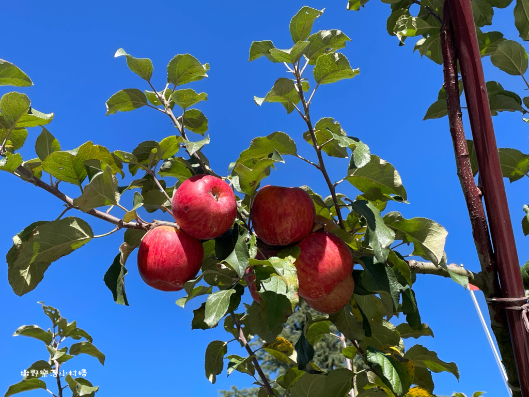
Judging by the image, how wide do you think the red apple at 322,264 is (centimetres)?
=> ~7.9 cm
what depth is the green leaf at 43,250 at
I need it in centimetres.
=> ~57.0 cm
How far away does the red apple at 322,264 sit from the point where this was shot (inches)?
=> ~22.1 in
